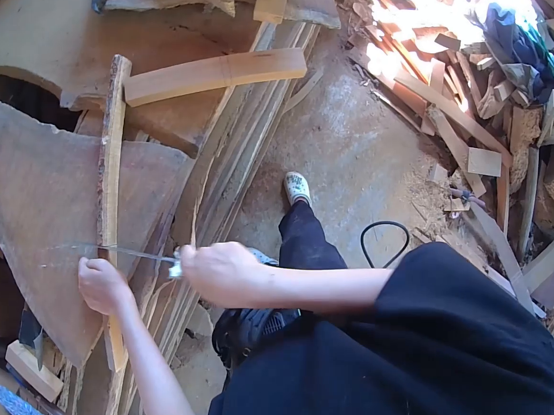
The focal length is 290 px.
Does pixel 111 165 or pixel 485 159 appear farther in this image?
pixel 485 159

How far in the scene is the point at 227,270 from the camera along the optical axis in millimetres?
285

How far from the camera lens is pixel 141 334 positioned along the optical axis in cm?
33.2

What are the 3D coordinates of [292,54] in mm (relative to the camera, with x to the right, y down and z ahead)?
(29, -247, 428)

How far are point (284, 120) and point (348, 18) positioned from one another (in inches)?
31.84

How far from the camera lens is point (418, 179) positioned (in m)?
1.366

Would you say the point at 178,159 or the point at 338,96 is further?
the point at 338,96

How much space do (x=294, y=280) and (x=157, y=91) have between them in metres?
0.343

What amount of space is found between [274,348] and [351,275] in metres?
0.114

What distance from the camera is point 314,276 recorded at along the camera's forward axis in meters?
0.280

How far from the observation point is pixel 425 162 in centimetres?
138.0

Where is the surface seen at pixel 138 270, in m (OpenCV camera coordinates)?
(-0.289, 0.131, 0.556)

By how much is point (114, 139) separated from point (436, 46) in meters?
1.528

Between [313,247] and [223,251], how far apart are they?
16.01 inches

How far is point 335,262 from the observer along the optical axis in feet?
2.041

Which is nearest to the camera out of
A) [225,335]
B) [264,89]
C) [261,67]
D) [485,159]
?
[225,335]

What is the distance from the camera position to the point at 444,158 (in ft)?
4.469

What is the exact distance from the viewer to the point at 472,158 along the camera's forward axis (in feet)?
4.160

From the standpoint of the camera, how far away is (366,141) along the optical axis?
136.0cm

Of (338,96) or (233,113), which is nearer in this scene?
(233,113)

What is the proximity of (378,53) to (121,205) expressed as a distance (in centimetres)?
148.4

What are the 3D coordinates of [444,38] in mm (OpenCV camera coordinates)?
(910, -908, 1181)

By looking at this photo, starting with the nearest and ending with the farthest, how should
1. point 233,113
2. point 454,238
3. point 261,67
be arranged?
point 261,67
point 233,113
point 454,238
